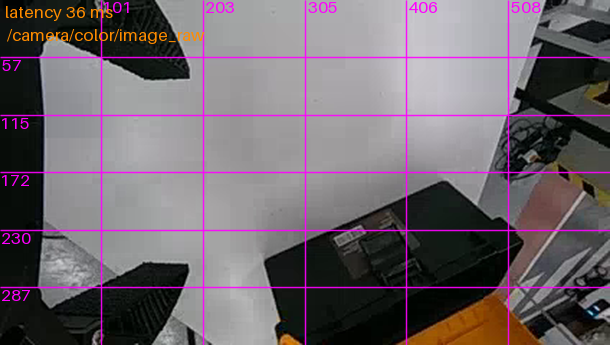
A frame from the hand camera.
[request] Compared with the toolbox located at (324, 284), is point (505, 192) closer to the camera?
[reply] No
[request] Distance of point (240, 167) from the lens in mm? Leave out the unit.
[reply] 350
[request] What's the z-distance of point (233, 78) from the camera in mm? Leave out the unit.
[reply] 284
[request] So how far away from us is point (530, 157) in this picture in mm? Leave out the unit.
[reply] 2090
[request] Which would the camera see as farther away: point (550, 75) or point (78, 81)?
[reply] point (550, 75)
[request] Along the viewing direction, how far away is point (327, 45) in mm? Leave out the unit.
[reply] 297
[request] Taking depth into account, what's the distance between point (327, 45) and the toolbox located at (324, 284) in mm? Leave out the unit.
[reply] 301
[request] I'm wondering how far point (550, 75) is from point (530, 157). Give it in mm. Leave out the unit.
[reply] 619
